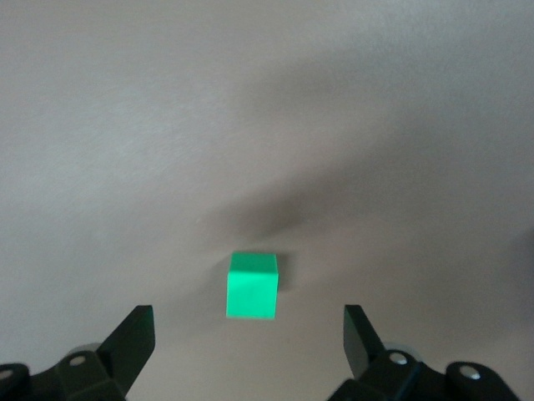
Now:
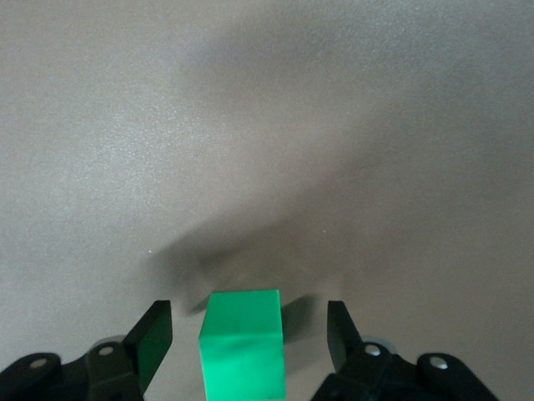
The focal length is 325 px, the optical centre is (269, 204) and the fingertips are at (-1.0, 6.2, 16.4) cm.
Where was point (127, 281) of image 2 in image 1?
[178, 240]
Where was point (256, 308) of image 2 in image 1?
[263, 264]
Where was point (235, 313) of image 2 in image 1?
[250, 265]
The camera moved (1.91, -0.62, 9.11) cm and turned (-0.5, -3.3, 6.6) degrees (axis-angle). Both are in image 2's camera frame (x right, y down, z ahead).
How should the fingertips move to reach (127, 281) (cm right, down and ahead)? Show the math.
Same point in image 1: (178, 240)
Lens distortion: small
Without the rotation = (178, 240) rotated by (0.5, 3.3, -6.6) degrees = (202, 246)
Parallax in x = 202 - 127 = 75 px
Pixels from centre = 202 - 269 = -67 px
Depth = (focal length · move right - pixels from centre · move ahead) / parallax = (325 · 1.91 - (-67) · 9.11) / 75 = (620.75 - (-610.37)) / 75 = 1231.12 / 75 = 16.4 cm
Right of the camera ≈ -7.3 cm
Down from the camera ≈ 4.0 cm
From the fingertips = (right, down, depth) - fingertips = (-7.3, 4.0, 16.4) - (-1.0, 6.2, 16.4) = (-6.3, -2.2, 0.0) cm
Between the fingers? no
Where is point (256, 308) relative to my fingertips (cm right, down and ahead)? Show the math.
Same point in image 1: (263, 264)
Lens distortion: small
Without the rotation = (263, 264) rotated by (0.5, 3.3, -6.6) degrees = (288, 260)
Parallax in y = 260 - 308 = -48 px
Pixels from centre = 260 - 204 = 56 px
Depth = (focal length · move down - pixels from centre · move ahead) / parallax = (325 · (-0.62) - 56 · 9.11) / (-48) = (-201.5 - 510.16) / (-48) = -711.66 / (-48) = 14.8 cm
Right of the camera = (x - centre x) · depth / focal length = (256 - 269) · 14.8 / 325 = -0.6 cm
Down from the camera = (y - centre y) · depth / focal length = (308 - 204) · 14.8 / 325 = 4.7 cm
From the fingertips = (right, down, depth) - fingertips = (-0.6, 4.7, 14.8) - (-1.0, 6.2, 16.4) = (0.4, -1.5, -1.6) cm
Between the fingers? maybe
